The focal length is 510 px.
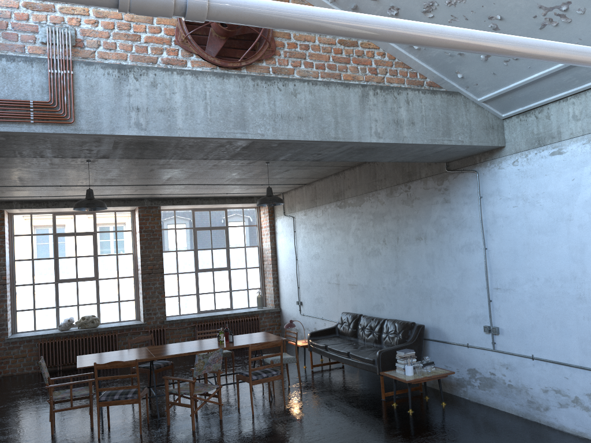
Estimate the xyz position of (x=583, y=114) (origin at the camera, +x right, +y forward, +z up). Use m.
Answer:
(3.10, 5.52, 1.16)

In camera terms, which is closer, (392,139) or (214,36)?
(214,36)

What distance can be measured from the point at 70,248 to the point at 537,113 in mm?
10999

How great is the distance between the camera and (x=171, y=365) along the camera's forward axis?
352 inches

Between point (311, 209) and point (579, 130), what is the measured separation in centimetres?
690

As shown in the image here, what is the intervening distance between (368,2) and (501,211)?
10.3 ft

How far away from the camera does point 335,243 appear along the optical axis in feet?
35.7

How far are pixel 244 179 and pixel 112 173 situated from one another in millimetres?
2781

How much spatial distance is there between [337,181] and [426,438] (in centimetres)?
586

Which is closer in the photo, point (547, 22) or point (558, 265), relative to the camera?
point (547, 22)

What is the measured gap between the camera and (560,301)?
19.2ft

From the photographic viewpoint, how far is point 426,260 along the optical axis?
8.07 meters

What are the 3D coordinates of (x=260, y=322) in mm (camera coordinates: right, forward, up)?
(-952, 13732, -2718)

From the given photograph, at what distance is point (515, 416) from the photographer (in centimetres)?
649

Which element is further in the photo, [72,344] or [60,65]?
[72,344]

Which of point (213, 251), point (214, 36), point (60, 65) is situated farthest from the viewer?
point (213, 251)

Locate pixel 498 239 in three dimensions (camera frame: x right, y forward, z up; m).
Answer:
(2.65, 6.69, -0.23)

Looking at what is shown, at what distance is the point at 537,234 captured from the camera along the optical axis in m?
6.12

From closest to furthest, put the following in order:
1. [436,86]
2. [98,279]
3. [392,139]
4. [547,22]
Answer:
[547,22] < [392,139] < [436,86] < [98,279]

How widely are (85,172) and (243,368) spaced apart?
490 centimetres

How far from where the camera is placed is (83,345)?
11805mm

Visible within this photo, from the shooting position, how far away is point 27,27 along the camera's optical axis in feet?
14.9

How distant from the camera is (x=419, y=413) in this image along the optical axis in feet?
22.4
